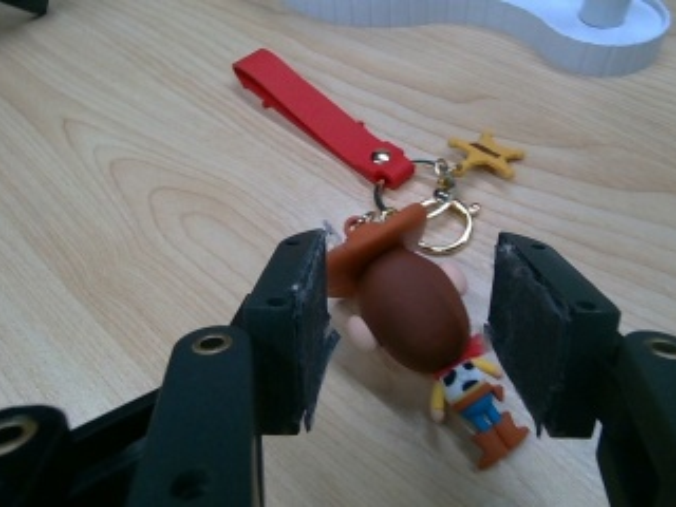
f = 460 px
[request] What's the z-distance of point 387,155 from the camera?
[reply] 0.178 metres
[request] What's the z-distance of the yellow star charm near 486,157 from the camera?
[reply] 0.169 metres
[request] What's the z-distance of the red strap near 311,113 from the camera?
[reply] 0.195 metres
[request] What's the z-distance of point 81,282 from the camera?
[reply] 0.167 metres
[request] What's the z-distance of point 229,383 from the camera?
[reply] 0.062 metres
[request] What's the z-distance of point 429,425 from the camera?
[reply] 0.123 metres
